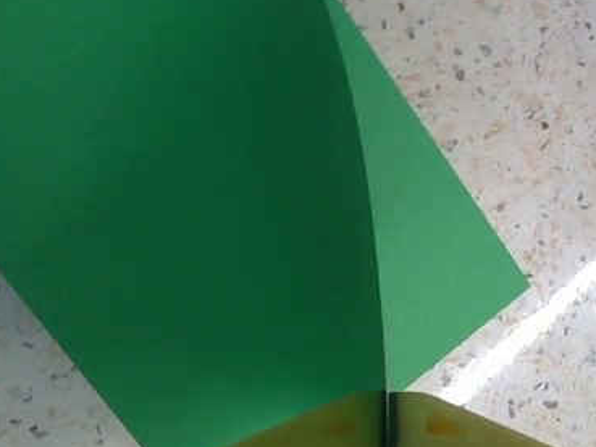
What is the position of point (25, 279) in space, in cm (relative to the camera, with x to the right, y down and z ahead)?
(-6.0, 1.2, 14.8)

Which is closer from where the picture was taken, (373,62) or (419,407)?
(419,407)

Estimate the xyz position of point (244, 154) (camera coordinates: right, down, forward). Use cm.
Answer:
(-1.2, -1.7, 15.2)

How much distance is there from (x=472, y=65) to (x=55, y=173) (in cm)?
10.4

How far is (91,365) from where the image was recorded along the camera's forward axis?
150 millimetres

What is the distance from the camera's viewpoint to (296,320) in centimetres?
15.5

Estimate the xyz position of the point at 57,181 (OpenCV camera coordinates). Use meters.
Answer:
(-0.053, -0.010, 0.147)

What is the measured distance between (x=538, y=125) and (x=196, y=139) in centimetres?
8.9

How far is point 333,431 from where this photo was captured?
7.9 cm

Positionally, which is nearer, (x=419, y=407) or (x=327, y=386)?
(x=419, y=407)

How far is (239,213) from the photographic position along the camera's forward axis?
152 millimetres

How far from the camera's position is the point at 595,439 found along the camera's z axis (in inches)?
6.61

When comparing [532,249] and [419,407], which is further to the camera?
[532,249]

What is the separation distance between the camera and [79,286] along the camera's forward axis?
0.15 meters

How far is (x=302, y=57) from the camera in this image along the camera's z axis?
0.15m

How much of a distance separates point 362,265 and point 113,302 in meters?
0.06

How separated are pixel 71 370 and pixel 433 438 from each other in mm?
103

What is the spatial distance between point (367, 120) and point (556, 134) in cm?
5.3

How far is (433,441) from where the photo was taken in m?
0.07

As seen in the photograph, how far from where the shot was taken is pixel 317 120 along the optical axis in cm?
15.4
